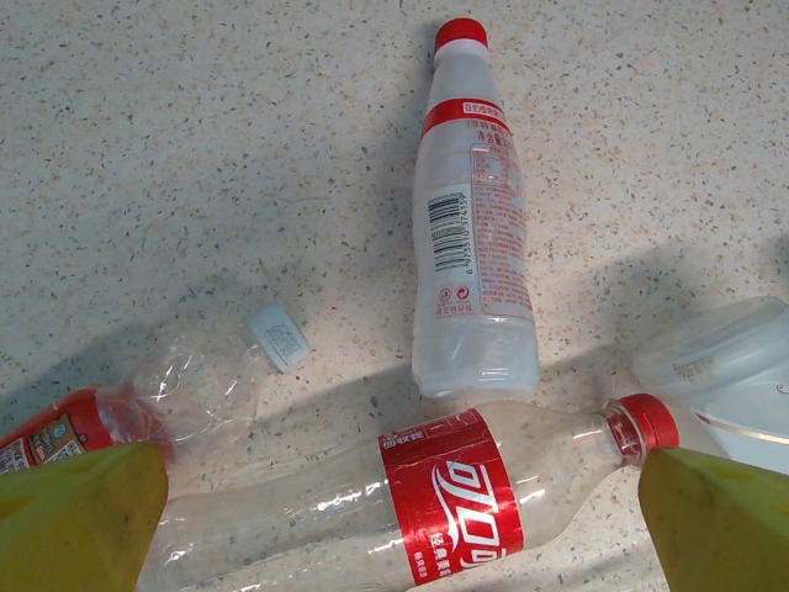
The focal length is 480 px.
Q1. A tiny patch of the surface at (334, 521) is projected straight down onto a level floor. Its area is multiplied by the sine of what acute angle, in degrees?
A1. 80 degrees.

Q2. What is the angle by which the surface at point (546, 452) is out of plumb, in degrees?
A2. 53 degrees.

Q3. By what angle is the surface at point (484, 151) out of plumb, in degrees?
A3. 77 degrees.

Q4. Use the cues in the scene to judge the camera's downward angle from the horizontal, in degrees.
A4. 78 degrees.

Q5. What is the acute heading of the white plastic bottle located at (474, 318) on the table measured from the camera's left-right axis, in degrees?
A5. 89 degrees.

